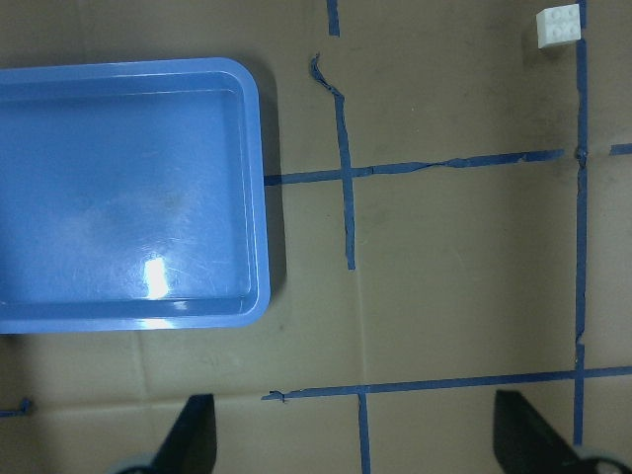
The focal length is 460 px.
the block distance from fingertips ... 16.7 inches
